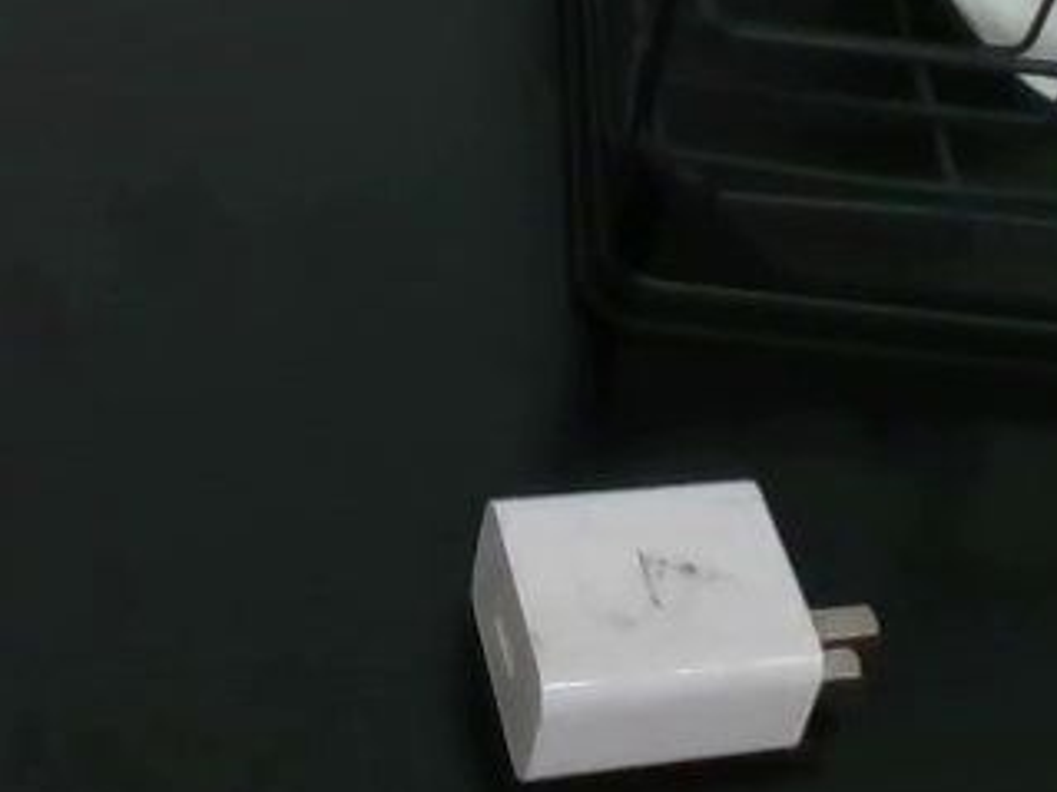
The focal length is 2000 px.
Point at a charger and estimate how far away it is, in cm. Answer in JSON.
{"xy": [644, 631], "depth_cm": 35.3}
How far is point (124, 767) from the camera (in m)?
0.347
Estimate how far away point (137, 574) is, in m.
0.379
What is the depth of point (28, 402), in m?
0.408
